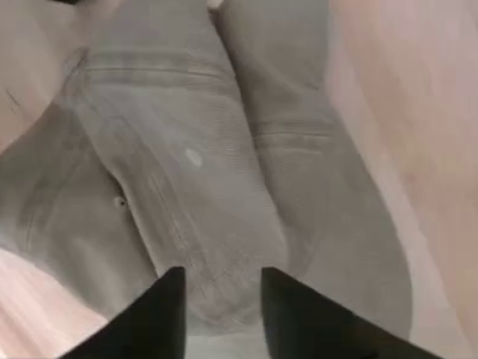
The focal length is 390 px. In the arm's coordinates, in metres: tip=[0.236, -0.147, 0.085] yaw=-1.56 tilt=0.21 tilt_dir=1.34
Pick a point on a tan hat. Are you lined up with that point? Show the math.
Tan hat: at (200, 180)
Where the gripper would land: (247, 215)
Gap right in the picture: about -0.022 m
Gap up in the picture: about 0.016 m
Picture right, in the arm's axes = (cos(yaw), sin(yaw)) = (cos(-1.56), sin(-1.56)) = (0.011, -1.000)
Picture up, in the arm's axes = (-sin(yaw), cos(yaw)) = (1.000, 0.011)
Move = gap right * picture right + gap up * picture up = -0.022 * (0.011, -1.000) + 0.016 * (1.000, 0.011) = (0.016, 0.022) m
Goal = tip + move = (0.236, -0.147) + (0.016, 0.022) = (0.252, -0.125) m
Length of the move = sqrt(0.016^2 + 0.022^2) = 0.027 m
Lined up (within 0.02 m)? 0.027 >= 0.02, so no
